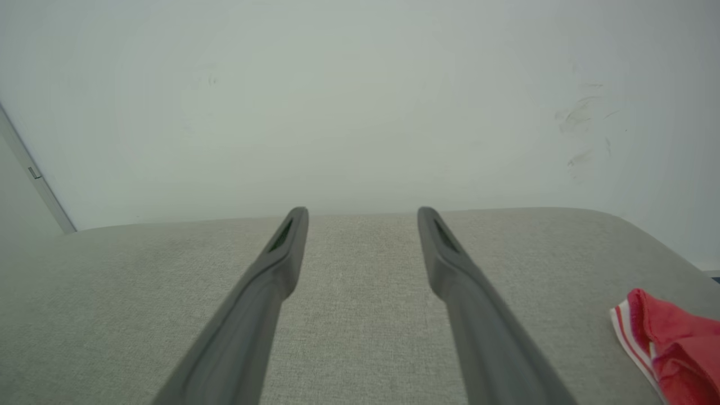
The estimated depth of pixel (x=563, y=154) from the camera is 54.6cm.
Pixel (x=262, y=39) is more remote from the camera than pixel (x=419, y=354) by 31.4cm.
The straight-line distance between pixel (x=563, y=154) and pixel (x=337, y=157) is 46.7cm.
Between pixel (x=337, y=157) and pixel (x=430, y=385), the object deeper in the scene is pixel (x=337, y=157).
